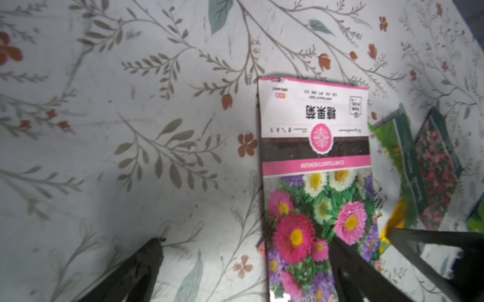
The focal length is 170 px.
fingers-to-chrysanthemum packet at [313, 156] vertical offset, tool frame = Up 2.1 centimetres.
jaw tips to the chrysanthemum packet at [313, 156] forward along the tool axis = 5.9 centimetres.
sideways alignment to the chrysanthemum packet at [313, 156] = Right 5.9 centimetres.
